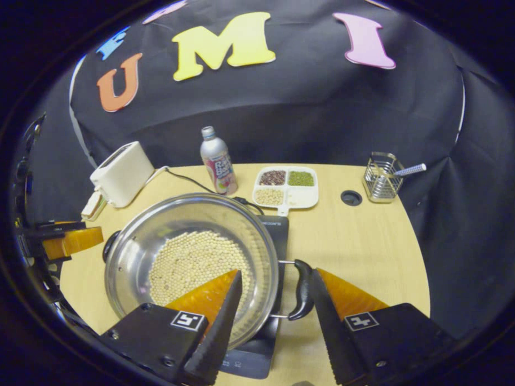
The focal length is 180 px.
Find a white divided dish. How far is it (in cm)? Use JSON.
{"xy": [299, 195], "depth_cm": 42.0}
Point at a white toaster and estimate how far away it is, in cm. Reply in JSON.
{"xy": [129, 176], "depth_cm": 45.7}
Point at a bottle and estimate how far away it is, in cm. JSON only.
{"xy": [213, 148], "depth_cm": 36.5}
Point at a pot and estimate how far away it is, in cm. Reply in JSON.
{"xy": [198, 211], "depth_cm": 26.7}
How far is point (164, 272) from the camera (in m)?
0.234
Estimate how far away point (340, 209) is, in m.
0.381
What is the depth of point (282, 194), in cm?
43.1
